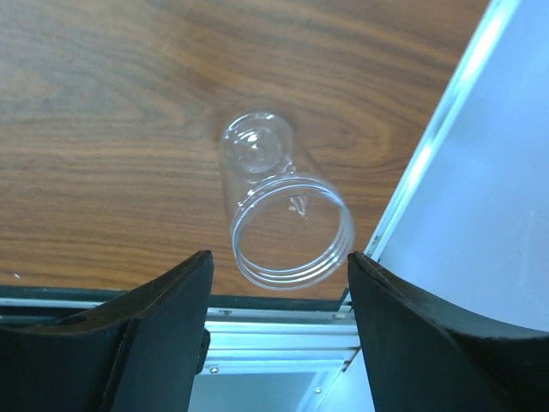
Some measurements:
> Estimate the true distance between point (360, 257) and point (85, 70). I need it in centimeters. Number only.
20.5
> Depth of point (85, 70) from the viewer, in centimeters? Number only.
21.0
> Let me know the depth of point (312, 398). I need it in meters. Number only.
0.492
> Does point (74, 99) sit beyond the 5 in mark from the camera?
Yes
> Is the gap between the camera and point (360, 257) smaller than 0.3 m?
Yes
